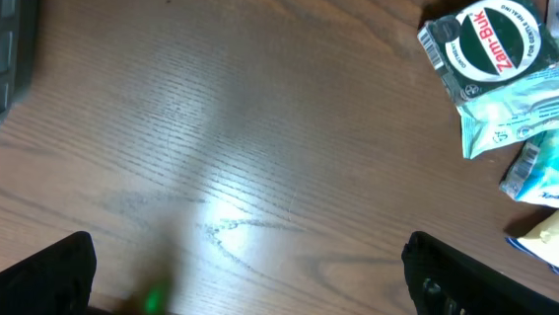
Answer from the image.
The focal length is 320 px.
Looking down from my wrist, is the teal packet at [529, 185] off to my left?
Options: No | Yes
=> No
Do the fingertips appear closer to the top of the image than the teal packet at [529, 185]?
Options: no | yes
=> no
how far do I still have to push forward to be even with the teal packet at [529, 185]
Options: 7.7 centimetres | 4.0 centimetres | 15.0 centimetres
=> 15.0 centimetres
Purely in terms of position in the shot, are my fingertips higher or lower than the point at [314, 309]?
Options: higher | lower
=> higher
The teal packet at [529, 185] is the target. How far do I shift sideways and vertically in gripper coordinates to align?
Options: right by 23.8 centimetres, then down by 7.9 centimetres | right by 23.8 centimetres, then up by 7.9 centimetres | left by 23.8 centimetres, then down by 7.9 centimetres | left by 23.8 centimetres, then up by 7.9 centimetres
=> right by 23.8 centimetres, then down by 7.9 centimetres
